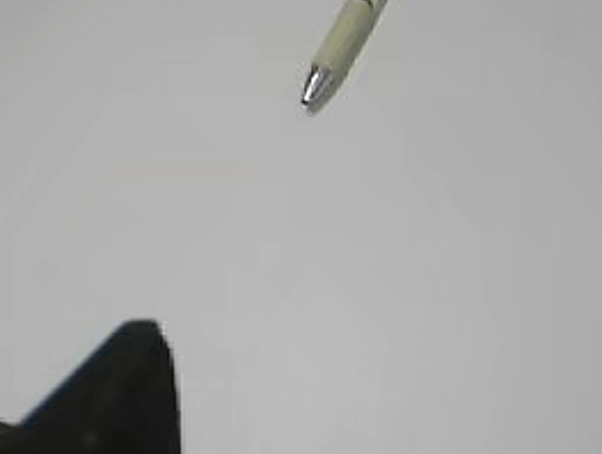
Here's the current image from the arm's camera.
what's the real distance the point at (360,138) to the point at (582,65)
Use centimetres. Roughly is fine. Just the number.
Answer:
9
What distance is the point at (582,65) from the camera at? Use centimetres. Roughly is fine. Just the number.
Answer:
41
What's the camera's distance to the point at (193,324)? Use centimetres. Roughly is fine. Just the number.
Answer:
38
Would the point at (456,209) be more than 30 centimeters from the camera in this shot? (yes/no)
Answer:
Yes
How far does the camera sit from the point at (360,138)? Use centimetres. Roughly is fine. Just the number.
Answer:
41
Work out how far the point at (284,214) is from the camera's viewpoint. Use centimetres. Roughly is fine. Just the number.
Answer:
40
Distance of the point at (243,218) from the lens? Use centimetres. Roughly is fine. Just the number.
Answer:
40
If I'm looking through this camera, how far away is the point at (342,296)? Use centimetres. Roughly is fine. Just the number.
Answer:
38
